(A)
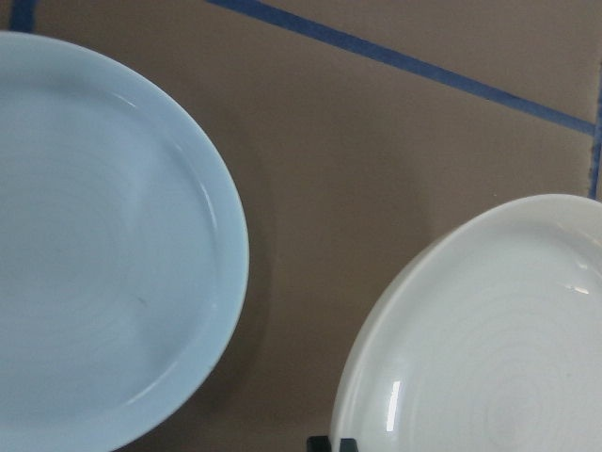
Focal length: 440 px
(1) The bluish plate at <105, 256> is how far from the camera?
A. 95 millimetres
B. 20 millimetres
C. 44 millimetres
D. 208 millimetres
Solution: D.
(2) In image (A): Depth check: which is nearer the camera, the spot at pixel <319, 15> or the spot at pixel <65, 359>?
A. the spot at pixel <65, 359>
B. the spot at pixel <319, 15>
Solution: A.
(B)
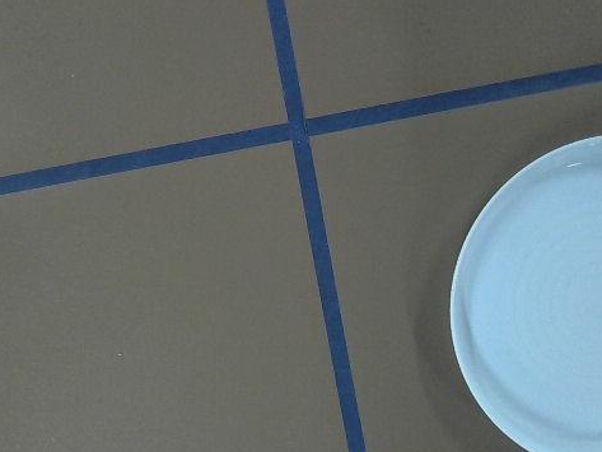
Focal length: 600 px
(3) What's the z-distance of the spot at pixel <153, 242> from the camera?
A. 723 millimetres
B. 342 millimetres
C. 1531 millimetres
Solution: B.
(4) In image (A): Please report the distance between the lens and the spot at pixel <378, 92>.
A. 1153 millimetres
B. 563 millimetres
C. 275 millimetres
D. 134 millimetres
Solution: C.
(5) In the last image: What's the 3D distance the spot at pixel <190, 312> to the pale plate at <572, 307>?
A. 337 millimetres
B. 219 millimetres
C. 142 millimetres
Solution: B.
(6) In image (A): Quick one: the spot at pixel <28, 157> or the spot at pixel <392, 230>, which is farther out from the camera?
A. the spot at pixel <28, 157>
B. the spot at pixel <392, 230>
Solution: B.
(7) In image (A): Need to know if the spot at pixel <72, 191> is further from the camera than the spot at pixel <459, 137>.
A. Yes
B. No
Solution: B.
